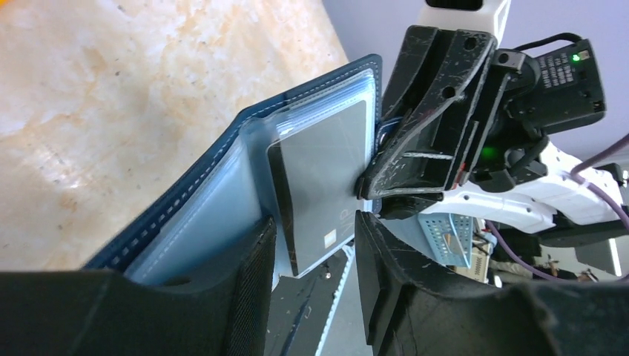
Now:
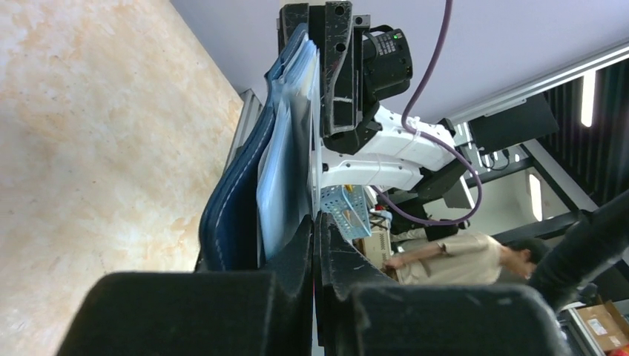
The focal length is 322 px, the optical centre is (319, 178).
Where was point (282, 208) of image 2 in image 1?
moved
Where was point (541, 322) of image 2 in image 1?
on the gripper
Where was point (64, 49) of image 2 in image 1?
[212, 35]
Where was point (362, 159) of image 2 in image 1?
[486, 194]
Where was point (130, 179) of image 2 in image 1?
hidden
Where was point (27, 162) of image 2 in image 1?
[159, 142]
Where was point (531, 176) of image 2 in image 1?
out of view
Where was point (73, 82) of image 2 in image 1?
[212, 68]
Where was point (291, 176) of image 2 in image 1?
moved
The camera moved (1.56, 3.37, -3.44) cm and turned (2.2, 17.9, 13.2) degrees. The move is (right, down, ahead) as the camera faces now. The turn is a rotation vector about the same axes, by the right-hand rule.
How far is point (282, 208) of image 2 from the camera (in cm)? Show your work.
Same point in image 1: it moved, so can't triangulate
Depth: about 11.0 cm
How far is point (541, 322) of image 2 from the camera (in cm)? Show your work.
Same point in image 1: it moves with the camera, so can't triangulate
Depth: about 3.0 cm
